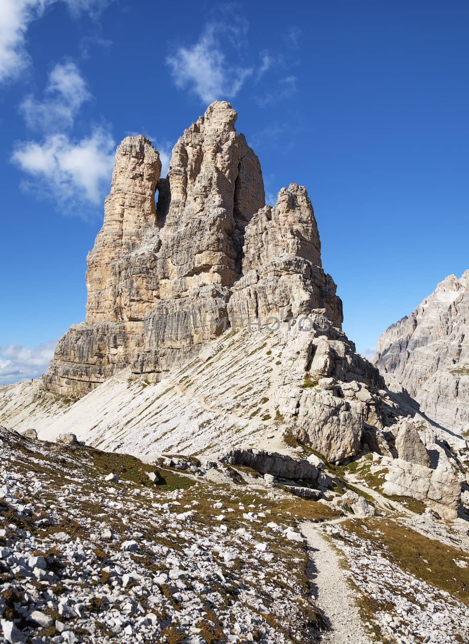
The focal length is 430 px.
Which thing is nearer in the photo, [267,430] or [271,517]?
[271,517]

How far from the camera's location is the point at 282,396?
63.8 metres

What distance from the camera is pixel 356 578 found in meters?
20.4

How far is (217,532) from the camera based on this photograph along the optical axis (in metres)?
22.3

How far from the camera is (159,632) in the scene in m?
12.1

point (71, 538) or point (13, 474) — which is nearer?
point (71, 538)

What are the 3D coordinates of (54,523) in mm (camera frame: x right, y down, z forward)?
(-6998, 7818, 16781)

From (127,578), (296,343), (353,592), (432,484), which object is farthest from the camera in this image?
(296,343)

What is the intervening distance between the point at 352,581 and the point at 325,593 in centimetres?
211

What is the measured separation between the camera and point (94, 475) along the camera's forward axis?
30.2 m

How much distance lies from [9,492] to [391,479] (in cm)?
3895

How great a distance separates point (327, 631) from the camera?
15984 millimetres

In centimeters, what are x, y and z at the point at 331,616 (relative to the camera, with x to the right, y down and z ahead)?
(380, 1160, 1703)

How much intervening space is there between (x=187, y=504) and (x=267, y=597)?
11.9 metres

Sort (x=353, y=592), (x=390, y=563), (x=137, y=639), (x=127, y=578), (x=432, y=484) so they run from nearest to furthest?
1. (x=137, y=639)
2. (x=127, y=578)
3. (x=353, y=592)
4. (x=390, y=563)
5. (x=432, y=484)

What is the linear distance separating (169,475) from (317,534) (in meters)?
14.3

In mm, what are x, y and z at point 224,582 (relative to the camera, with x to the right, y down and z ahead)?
(-371, 10001, 16594)

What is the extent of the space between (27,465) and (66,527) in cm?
1149

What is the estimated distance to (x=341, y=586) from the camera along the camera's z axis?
63.8ft

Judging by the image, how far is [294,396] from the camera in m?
60.1

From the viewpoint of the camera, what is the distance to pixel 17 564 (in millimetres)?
12430

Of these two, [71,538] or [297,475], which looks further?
[297,475]

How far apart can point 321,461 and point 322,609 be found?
31.7 metres
